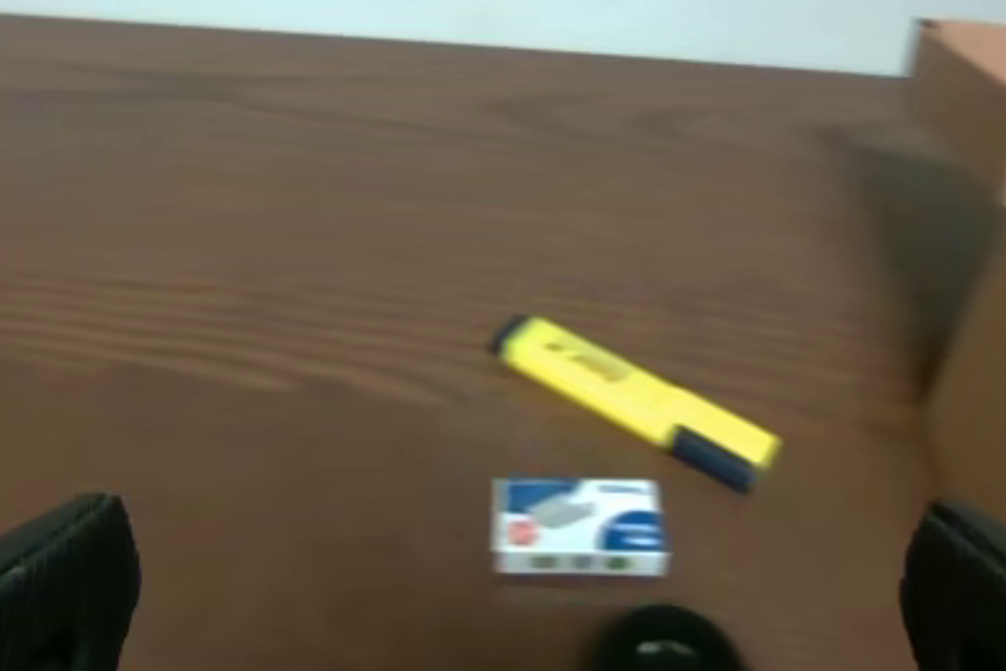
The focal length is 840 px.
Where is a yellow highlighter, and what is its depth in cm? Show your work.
Location: (653, 409)
Endpoints: (504, 330), (764, 467)
Apparent size = √((764 − 504)² + (467 − 330)²) = 294 px
Physical size ≈ 11.3 cm
Distance from the camera = focal length × physical size ÷ apparent size = 840 × 11.3 ÷ 294 = 32.3 cm
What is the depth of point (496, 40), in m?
0.61
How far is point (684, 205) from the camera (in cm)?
45.2
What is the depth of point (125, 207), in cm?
43.0
